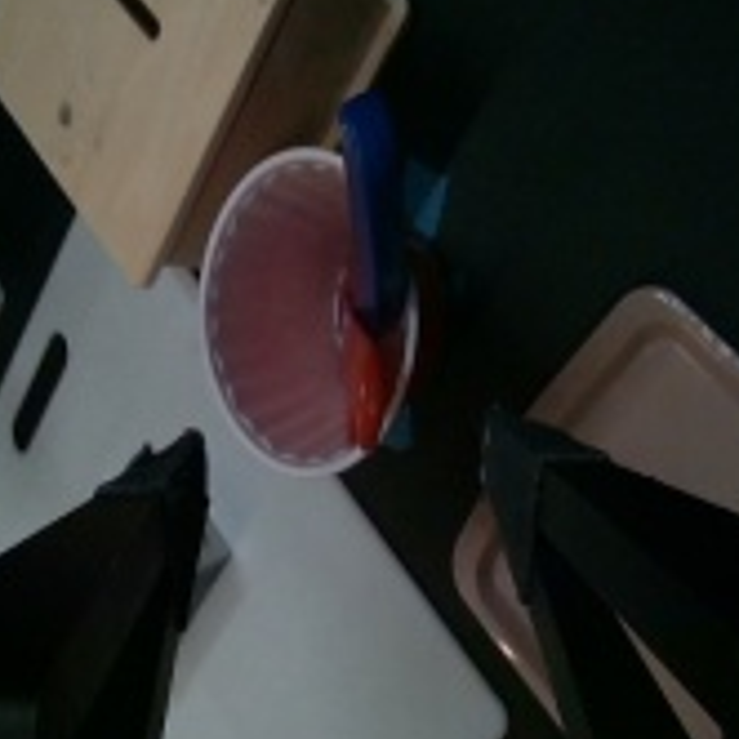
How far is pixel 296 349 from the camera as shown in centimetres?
36.3

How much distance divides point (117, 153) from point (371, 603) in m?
0.227

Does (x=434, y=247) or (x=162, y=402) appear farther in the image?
(x=162, y=402)

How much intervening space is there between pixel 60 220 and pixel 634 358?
0.389m

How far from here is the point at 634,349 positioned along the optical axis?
0.338 meters

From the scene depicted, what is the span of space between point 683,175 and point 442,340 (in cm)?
12.4

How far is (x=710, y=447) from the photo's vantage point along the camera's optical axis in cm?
33.0

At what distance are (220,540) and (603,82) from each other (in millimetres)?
291

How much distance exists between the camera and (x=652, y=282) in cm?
33.8

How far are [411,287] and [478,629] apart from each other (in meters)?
0.168

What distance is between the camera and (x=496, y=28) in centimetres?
36.4

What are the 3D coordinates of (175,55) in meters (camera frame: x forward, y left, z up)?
(0.316, 0.090, 0.109)

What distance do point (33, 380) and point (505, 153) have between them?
0.364m

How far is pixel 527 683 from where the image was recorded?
0.365m

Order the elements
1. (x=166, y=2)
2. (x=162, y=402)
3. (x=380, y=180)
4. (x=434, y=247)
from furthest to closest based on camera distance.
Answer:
(x=162, y=402) > (x=434, y=247) > (x=166, y=2) > (x=380, y=180)

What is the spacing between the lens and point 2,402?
520 millimetres

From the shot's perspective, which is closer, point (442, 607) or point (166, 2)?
point (166, 2)

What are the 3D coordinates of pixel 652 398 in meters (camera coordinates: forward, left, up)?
(0.339, -0.133, -0.010)

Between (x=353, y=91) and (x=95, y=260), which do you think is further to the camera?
(x=95, y=260)

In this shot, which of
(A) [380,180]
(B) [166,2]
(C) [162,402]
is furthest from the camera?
(C) [162,402]

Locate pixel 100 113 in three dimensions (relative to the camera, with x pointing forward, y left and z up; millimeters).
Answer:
(335, 134, 95)

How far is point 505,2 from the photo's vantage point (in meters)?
0.362

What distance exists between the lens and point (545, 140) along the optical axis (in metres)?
0.355
